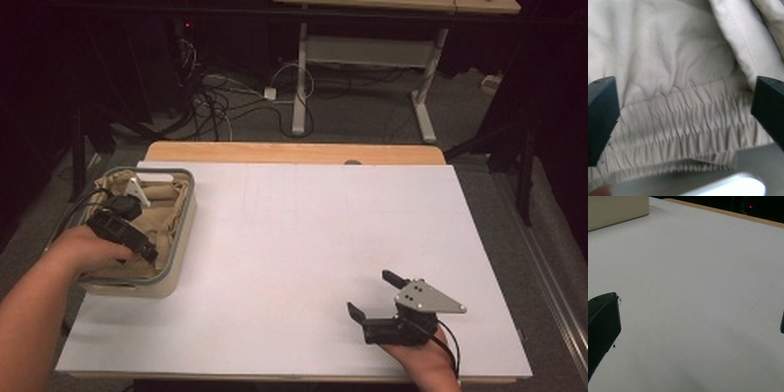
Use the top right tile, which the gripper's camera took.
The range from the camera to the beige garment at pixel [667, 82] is 14.3 centimetres.
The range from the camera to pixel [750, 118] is 13.6 centimetres.
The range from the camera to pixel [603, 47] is 13.3 centimetres.
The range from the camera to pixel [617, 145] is 14.6 centimetres.
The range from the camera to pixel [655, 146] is 14.7 centimetres.
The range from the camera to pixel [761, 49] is 12.9 centimetres.
